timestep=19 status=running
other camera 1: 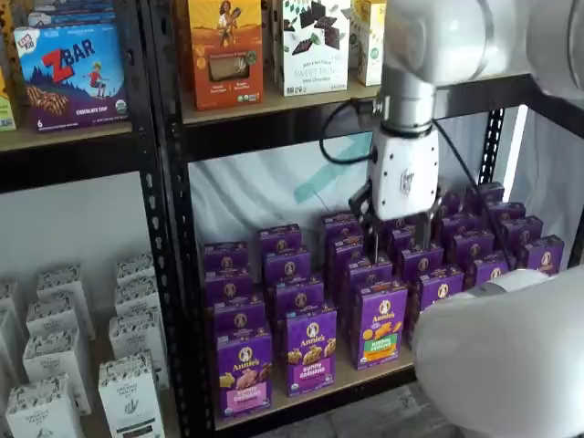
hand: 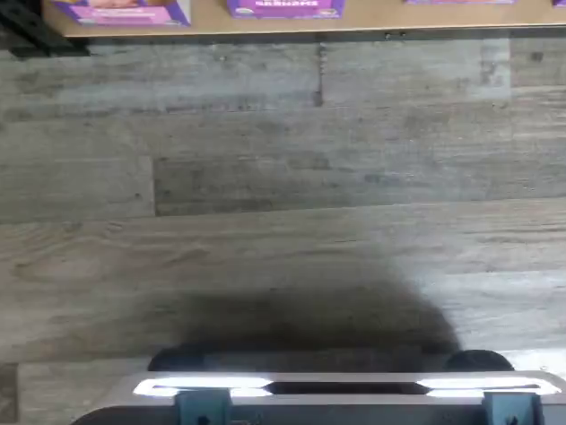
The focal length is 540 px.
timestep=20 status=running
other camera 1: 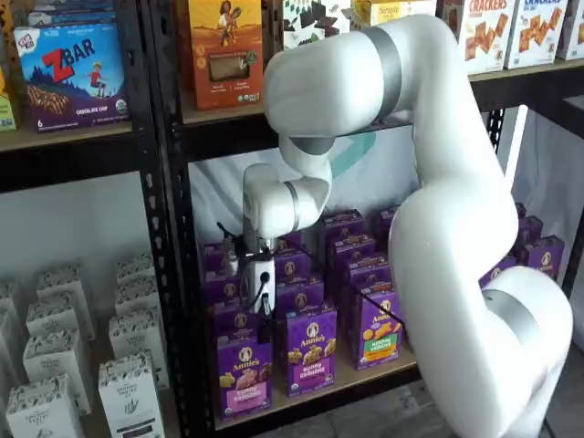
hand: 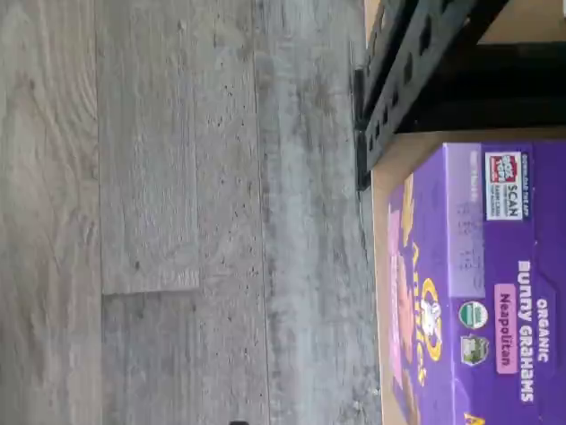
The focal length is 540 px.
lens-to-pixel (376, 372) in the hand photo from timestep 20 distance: 46.0 centimetres
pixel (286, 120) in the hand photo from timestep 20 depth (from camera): 48.7 centimetres
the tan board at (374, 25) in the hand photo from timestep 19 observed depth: 69.3 centimetres
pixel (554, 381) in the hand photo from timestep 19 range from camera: 49.0 centimetres
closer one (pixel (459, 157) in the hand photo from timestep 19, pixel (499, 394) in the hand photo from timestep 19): pixel (499, 394) in the hand photo from timestep 19
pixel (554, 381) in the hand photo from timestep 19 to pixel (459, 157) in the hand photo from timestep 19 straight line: 35.2 centimetres
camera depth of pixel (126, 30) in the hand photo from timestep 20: 50.4 centimetres
